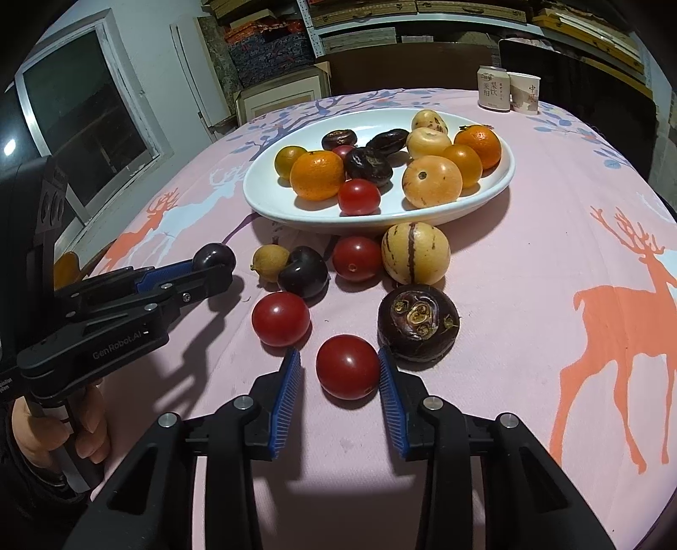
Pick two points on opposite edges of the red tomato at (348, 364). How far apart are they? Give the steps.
Physical size ≈ 3.0 cm
Endpoints: (348, 334), (348, 401)
Size in pixels = 401 - 334 = 67 px
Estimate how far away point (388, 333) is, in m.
0.118
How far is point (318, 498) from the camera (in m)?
0.090
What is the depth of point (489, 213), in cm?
17.5
